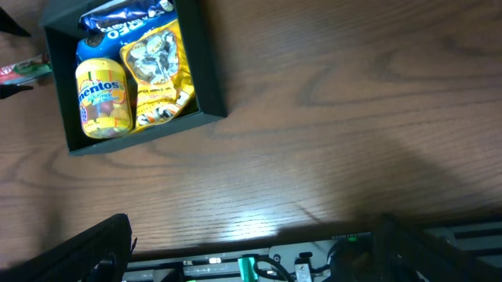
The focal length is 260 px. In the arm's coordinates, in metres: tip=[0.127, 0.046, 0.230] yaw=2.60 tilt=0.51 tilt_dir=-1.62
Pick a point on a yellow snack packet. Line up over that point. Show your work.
Yellow snack packet: at (154, 56)
Where the gripper would land: (297, 170)
Error right in the picture ≈ -0.173 m
Error up in the picture ≈ 0.142 m
Picture right, in the arm's axes = (cos(yaw), sin(yaw)) = (cos(2.60), sin(2.60)) = (-0.857, 0.516)
Picture up, in the arm's axes = (-sin(yaw), cos(yaw)) = (-0.516, -0.857)
Move = error right * picture right + error up * picture up = -0.173 * (-0.857, 0.516) + 0.142 * (-0.516, -0.857) = (0.075, -0.211) m
New position = tip + move = (0.127, 0.046) + (0.075, -0.211) = (0.202, -0.165) m
Distance to move = sqrt(0.075^2 + (-0.211)^2) = 0.224 m
Lined up already (within 0.02 m)? 0.224 >= 0.02, so no
